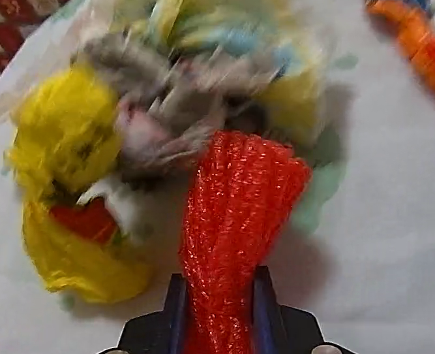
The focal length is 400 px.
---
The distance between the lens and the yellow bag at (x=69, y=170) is 103mm.
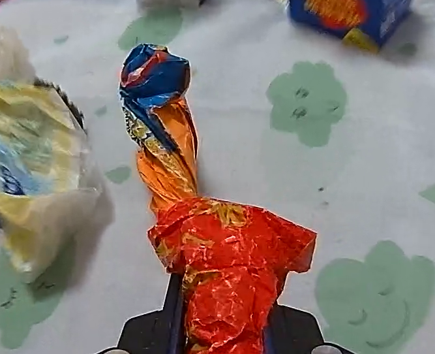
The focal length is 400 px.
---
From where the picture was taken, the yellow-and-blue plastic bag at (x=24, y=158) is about 157mm away.
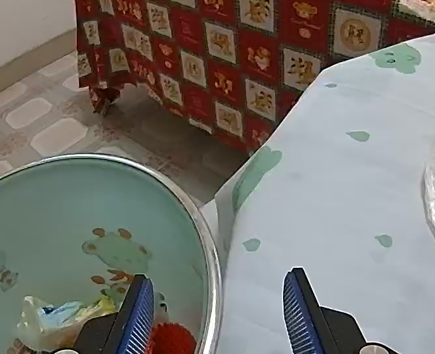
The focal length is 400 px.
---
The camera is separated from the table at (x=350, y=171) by 210mm.
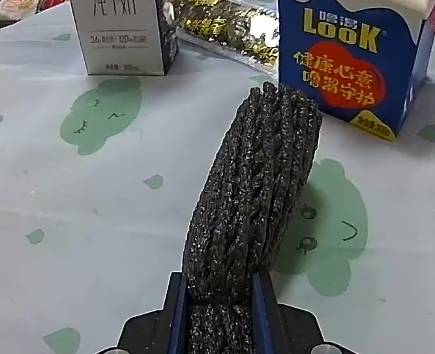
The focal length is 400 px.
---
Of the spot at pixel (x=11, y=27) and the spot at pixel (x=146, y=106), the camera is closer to the spot at pixel (x=146, y=106).
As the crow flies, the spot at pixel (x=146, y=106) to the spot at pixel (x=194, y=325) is 139mm.
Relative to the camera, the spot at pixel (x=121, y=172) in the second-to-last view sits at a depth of 247mm.
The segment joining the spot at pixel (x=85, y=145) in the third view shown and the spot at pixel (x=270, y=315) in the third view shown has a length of 1229mm.
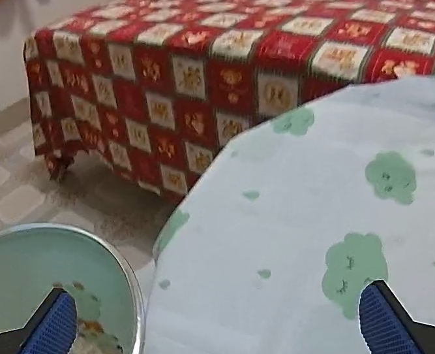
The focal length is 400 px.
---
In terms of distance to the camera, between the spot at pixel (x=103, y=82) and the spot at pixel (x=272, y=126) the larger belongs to the spot at pixel (x=103, y=82).
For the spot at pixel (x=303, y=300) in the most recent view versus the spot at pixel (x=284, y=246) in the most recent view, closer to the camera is the spot at pixel (x=303, y=300) in the most recent view.
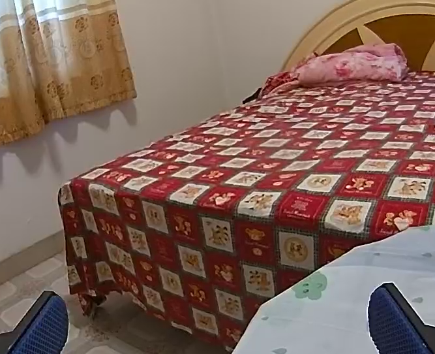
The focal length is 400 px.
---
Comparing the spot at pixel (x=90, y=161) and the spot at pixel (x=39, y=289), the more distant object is the spot at pixel (x=90, y=161).
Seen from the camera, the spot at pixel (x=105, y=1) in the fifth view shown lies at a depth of 2143mm.
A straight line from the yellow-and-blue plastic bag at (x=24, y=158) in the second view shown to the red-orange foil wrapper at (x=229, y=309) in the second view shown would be 114mm long.
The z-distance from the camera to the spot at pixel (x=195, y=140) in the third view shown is 1216mm.
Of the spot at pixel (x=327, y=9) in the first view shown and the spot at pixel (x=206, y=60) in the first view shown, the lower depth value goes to the spot at pixel (x=206, y=60) in the first view shown.
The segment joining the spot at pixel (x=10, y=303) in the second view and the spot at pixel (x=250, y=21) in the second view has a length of 232mm.
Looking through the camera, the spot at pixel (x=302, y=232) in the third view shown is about 185mm away.
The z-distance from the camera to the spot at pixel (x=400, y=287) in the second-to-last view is 227mm.
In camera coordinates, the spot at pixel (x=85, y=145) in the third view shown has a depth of 1285mm.
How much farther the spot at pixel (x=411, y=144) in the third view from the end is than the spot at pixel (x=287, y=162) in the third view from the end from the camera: 61mm.
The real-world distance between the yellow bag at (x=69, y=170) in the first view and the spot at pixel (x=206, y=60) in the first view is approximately 75mm.
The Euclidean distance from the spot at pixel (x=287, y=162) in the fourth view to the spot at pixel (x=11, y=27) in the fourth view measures 282mm.
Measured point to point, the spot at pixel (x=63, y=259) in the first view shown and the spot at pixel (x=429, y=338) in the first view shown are 133mm apart.
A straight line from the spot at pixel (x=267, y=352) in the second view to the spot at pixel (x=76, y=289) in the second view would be 104mm long.
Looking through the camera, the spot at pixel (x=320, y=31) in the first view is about 214mm away.
